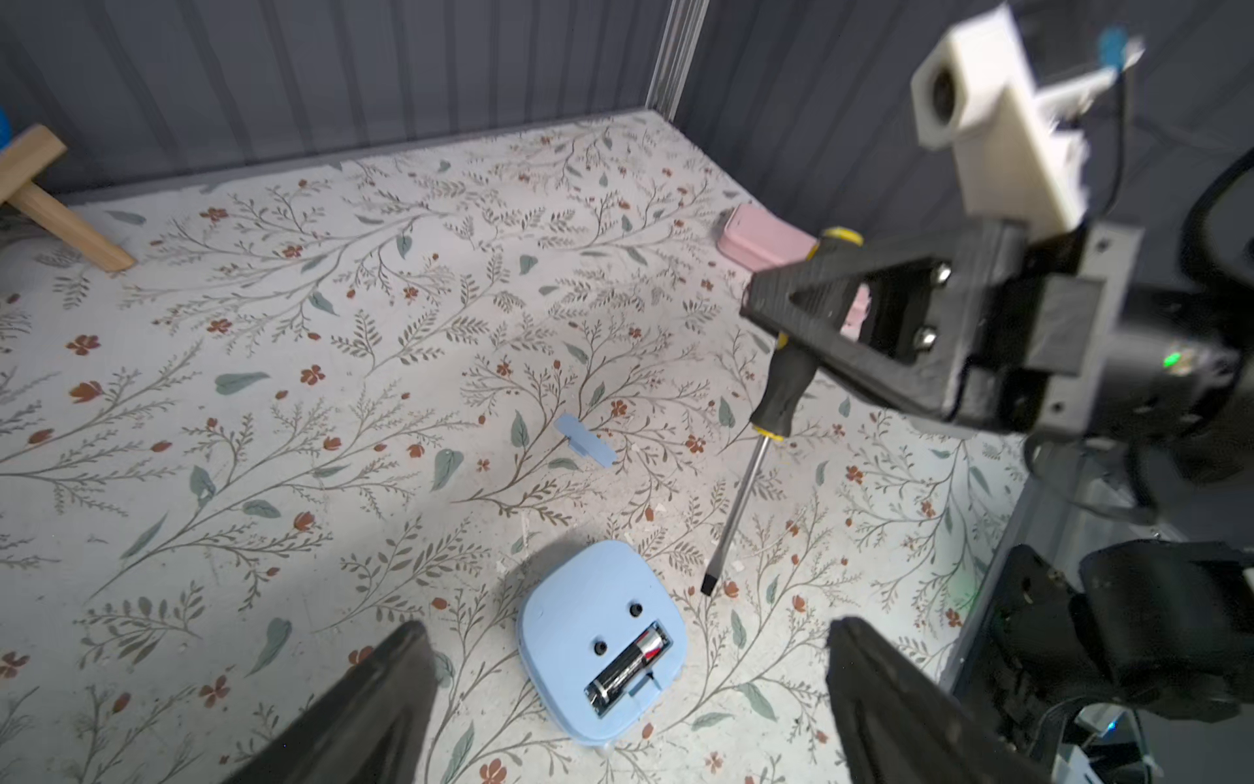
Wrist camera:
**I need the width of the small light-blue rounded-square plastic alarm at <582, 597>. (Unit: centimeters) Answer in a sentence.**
Width-wise, the small light-blue rounded-square plastic alarm at <582, 597> comes in at 8.9 cm.

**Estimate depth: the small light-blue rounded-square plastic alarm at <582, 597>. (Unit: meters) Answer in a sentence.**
Seen from the camera, the small light-blue rounded-square plastic alarm at <582, 597> lies at a depth of 0.265 m.

